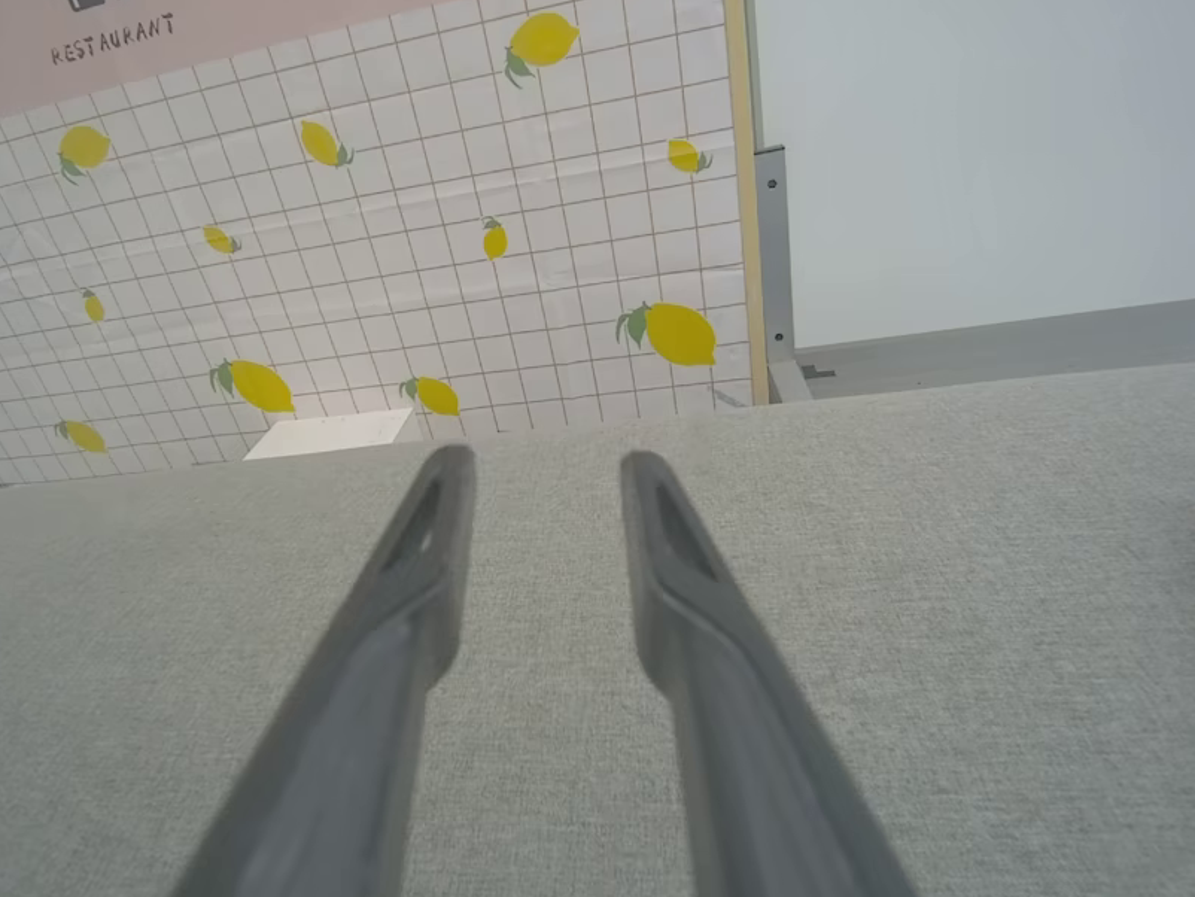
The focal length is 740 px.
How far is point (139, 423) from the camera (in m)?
1.081
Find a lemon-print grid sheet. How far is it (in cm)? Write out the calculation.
Location: (264, 264)
Endpoints: (260, 49), (341, 413)
Apparent span = sqrt((341 - 260)^2 + (413 - 49)^2) = 373 px
Physical span ≈ 45.1 cm
Depth = focal length * physical span / apparent span = 740 * 45.1 / 373 = 89.5 cm
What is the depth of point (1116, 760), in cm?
18.8
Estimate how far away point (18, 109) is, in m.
0.871
